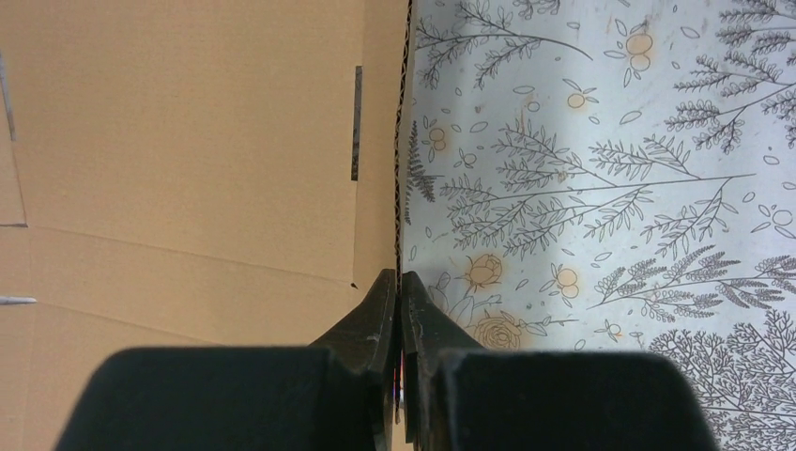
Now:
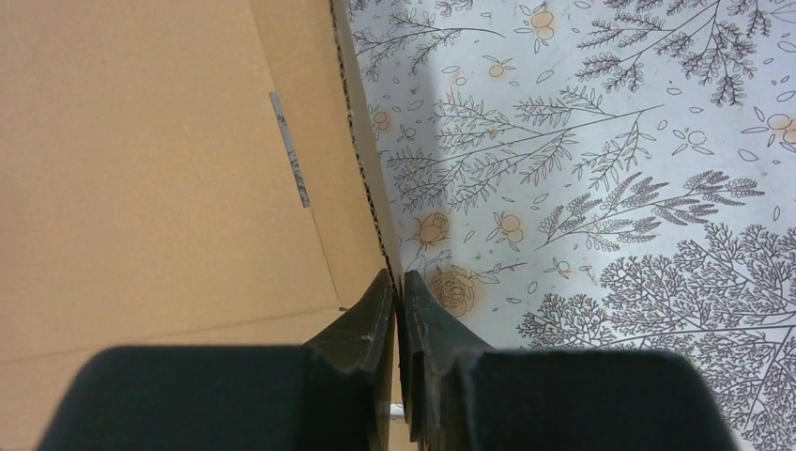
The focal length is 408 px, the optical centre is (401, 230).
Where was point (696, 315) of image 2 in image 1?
[736, 395]
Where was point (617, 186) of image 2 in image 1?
[685, 256]
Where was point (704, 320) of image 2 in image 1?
[742, 401]
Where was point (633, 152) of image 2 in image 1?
[710, 222]
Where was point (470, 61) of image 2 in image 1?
[548, 83]
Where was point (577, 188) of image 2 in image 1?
[643, 251]
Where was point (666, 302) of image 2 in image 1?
[710, 378]
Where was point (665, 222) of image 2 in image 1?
[727, 301]
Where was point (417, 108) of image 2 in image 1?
[480, 131]
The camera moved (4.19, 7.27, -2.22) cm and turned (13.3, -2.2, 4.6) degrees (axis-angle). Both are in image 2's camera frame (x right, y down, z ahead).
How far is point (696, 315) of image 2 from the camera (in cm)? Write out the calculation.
Same point in image 1: (736, 395)
Lens distortion: small
With the camera's turn undone = (736, 395) rotated by (-13.3, 2.2, -4.6) degrees = (828, 493)
Disparity in y = 493 - 315 = 178 px
Pixels from centre = 493 - 230 = 263 px
Depth = (focal length * move down - pixels from centre * move ahead) / disparity = (408 * 7.27 - 263 * (-2.22)) / 178 = (2966.16 - (-583.86)) / 178 = 3550.02 / 178 = 19.9 cm
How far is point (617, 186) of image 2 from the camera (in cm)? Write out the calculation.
Same point in image 1: (685, 256)
Lens distortion: small
With the camera's turn undone = (685, 256) rotated by (-13.3, 2.2, -4.6) degrees = (725, 331)
Disparity in y = 331 - 186 = 145 px
Pixels from centre = 331 - 230 = 101 px
Depth = (focal length * move down - pixels from centre * move ahead) / disparity = (408 * 7.27 - 101 * (-2.22)) / 145 = (2966.16 - (-224.22)) / 145 = 3190.38 / 145 = 22.0 cm
